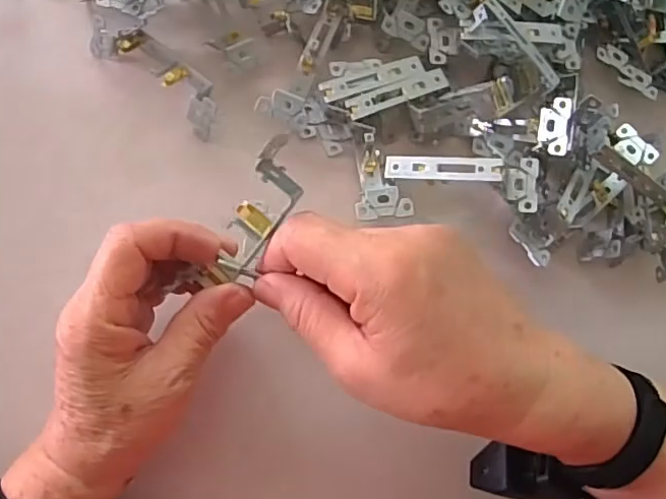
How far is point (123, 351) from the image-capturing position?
0.27 m

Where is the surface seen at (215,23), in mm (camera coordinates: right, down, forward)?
(-75, -150, 391)

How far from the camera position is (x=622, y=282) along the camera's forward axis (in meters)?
0.40

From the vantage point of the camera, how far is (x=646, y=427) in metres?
0.27

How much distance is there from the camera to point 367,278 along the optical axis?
0.811 ft

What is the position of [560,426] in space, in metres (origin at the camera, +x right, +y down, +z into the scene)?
(0.101, 0.076, 0.254)

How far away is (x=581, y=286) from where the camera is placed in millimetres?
395

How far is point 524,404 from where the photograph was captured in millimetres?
252

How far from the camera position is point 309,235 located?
0.871 feet

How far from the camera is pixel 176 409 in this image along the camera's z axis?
283mm

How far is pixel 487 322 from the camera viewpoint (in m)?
0.25
